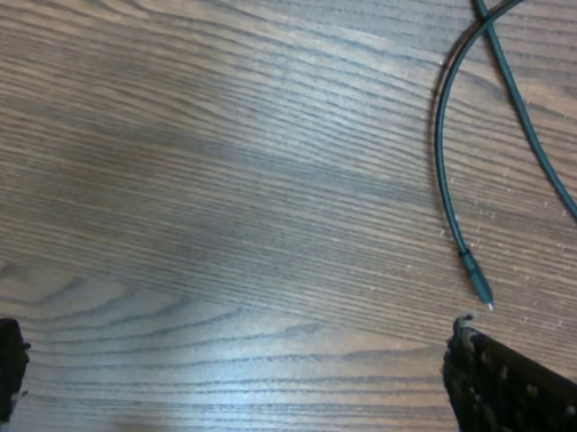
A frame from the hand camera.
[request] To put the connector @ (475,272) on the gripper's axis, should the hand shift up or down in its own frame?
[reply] down
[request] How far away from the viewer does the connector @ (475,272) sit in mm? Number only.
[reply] 247
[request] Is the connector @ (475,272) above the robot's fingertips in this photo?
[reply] yes
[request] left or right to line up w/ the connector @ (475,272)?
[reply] right
